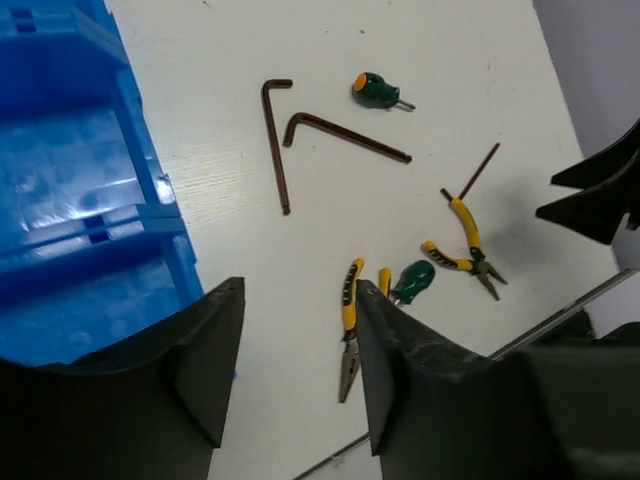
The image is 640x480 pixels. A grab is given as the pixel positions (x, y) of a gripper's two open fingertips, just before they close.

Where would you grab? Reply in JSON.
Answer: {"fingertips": [[350, 82], [407, 110]]}

